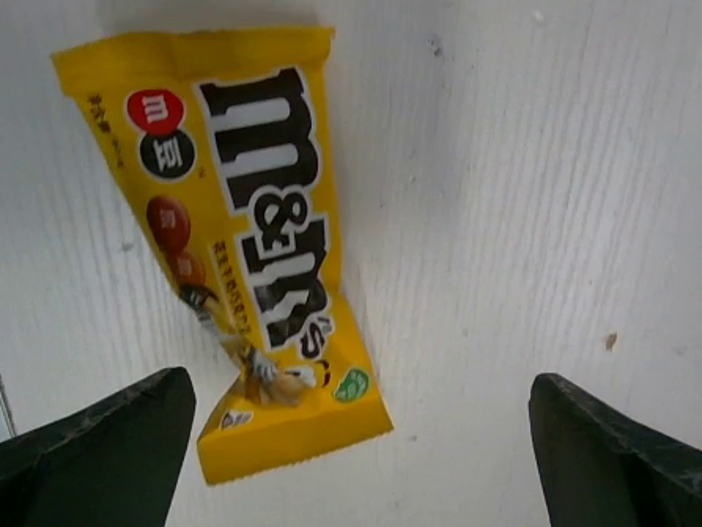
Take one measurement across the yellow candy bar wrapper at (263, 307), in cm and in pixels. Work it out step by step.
Physical span ≈ 12.1 cm
Opposite edges: (189, 33), (304, 458)
Span in the image = √((304 − 189)² + (458 − 33)²) = 440 px
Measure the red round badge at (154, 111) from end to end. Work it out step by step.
Physical span ≈ 1.2 cm
Opposite edges: (128, 111), (183, 111)
Span in the image = 183 − 128 = 55 px
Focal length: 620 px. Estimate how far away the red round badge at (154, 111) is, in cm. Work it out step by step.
Distance from the camera = focal length × physical span / span in the image = 620 × 1.2 / 55 = 13.5 cm
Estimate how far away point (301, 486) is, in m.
0.237
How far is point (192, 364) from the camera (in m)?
0.205
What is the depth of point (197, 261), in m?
0.157
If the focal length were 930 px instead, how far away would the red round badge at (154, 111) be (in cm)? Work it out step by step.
Distance from the camera = focal length × physical span / span in the image = 930 × 1.2 / 55 = 20.3 cm
